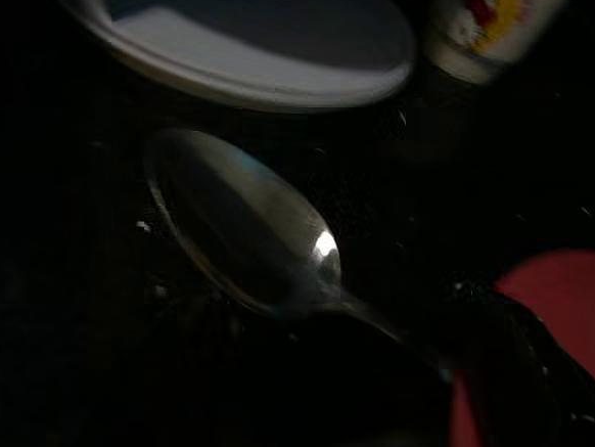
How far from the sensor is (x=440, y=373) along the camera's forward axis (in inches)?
4.59

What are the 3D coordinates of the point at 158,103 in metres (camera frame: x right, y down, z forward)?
(-0.067, -0.057, 0.201)

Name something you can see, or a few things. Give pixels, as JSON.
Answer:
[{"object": "silver spoon", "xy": [245, 227]}]

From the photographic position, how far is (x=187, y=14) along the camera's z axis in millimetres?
225

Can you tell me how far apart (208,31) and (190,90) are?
40 mm

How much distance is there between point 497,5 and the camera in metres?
0.265

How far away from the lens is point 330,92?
0.222 m

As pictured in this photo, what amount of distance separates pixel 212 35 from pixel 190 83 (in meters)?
0.036

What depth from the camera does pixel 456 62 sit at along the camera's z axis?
0.302 metres

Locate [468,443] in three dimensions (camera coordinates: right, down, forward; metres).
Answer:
(0.041, 0.053, 0.099)

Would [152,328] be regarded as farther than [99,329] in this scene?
No

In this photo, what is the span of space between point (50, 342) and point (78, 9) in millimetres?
160

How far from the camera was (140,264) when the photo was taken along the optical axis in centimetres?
13.9

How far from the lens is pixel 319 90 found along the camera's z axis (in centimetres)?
21.9

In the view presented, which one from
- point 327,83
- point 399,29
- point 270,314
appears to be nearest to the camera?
point 270,314

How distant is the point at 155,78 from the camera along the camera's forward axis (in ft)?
0.682

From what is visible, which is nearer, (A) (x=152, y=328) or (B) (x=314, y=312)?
(A) (x=152, y=328)

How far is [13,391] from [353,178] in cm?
15.4
